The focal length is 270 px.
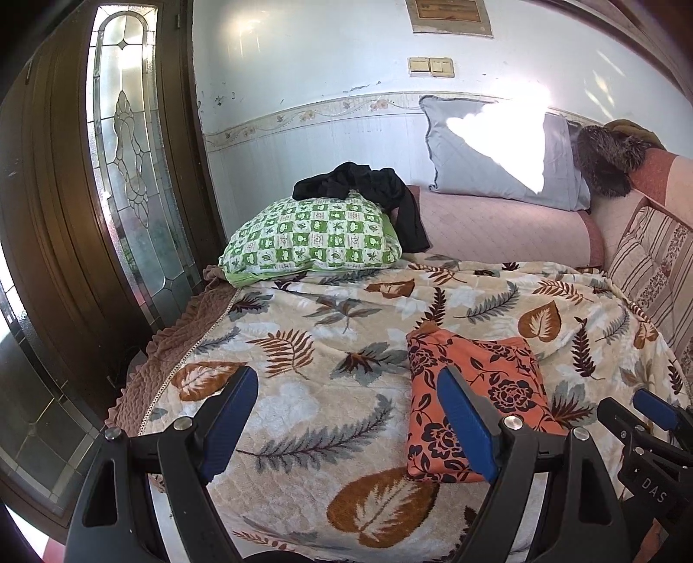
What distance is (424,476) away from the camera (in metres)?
0.258

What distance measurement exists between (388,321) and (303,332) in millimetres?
188

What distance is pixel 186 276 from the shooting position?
1.028 metres

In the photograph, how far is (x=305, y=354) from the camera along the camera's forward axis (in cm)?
51.1

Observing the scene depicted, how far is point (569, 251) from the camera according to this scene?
2.061 feet

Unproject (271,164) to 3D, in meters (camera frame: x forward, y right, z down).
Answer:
(1.062, -0.332, -0.601)

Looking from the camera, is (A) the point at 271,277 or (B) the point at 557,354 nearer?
(B) the point at 557,354

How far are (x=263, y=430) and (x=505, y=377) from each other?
385 mm

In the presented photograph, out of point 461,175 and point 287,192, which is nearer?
point 461,175

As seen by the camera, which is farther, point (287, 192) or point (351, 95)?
point (287, 192)

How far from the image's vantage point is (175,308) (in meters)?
0.975

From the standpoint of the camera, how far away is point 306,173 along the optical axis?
1.054 meters

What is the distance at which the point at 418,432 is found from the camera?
0.290 meters

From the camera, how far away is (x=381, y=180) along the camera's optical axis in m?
0.770

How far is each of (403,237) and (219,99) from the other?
3.682 feet

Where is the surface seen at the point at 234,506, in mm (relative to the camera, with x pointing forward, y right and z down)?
(263, -156, 295)

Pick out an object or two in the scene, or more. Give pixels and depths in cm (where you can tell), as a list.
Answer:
- pink bolster (498,225): 70.1 cm
- leaf-patterned blanket (329,346): 51.4 cm
- crumpled black garment (359,182): 78.3 cm
- glass panel (125,173)
- green checked pillow (312,238): 68.5 cm
- grey pillow (498,156): 69.6 cm

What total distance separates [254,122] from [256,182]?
0.971 feet
